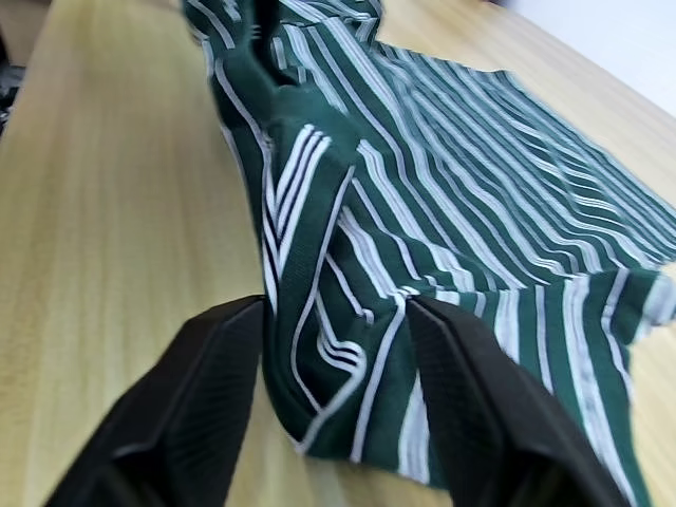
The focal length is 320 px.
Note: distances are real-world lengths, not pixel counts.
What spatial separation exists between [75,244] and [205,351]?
0.13 meters

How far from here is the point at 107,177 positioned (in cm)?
17.4

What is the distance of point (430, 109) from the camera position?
0.981 feet

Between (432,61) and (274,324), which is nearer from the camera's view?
(274,324)

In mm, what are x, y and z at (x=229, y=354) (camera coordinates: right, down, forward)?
(-25, 19, 73)

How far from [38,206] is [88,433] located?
0.11m

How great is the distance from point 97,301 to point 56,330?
17mm

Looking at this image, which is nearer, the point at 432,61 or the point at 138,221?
the point at 138,221

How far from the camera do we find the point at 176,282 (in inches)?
5.84

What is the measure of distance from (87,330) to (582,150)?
442 millimetres

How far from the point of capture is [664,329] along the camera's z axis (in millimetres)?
196

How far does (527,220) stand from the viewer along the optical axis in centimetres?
23.2

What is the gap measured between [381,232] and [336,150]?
7.5cm

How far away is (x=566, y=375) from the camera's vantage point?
6.11 inches

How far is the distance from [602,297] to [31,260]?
11.57 inches

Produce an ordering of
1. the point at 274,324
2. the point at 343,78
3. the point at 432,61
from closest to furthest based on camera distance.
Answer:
the point at 274,324
the point at 343,78
the point at 432,61

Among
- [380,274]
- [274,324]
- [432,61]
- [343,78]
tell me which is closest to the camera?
[274,324]

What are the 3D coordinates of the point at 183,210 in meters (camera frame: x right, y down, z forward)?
(-0.083, -0.033, 0.174)

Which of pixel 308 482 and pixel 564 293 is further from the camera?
pixel 564 293

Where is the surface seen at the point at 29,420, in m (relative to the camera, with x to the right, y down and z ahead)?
(-0.107, 0.052, 0.109)

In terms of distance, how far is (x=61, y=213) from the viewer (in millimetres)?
155

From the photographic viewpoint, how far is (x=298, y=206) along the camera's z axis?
10.6 cm

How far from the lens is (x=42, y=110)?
19.4 cm
